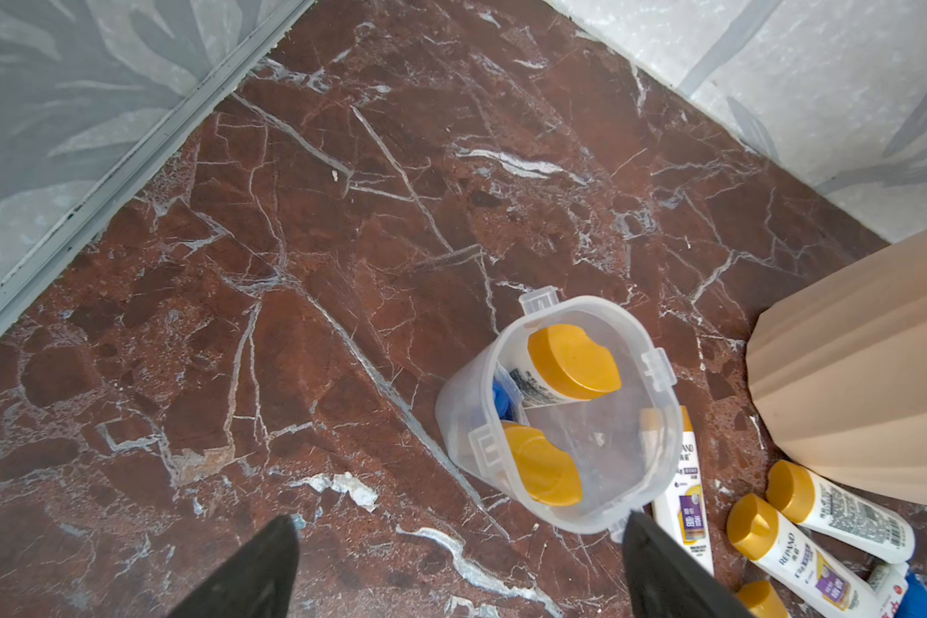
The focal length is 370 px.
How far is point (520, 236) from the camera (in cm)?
31.2
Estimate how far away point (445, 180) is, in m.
0.308
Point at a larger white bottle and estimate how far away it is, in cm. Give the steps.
Position in the image: (764, 536)
Opposite edges: (787, 586), (818, 547)
Size in pixels = sqrt((818 - 787)**2 + (586 - 547)**2) = 50 px
True size ~ 3.7 cm
Distance from the camera = focal length * true size / size in pixels = 370 * 3.7 / 50 = 27.4 cm
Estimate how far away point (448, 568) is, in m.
0.240
